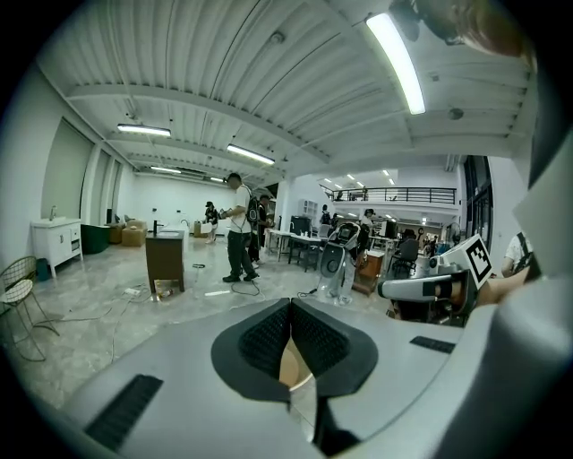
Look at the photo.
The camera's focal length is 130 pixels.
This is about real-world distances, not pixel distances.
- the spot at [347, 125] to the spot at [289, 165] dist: 8.1 feet.
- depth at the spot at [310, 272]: 10.5 feet.
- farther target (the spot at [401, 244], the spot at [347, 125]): The spot at [401, 244].
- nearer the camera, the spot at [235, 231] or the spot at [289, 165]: The spot at [235, 231].
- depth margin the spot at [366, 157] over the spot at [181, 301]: 3.8 feet.
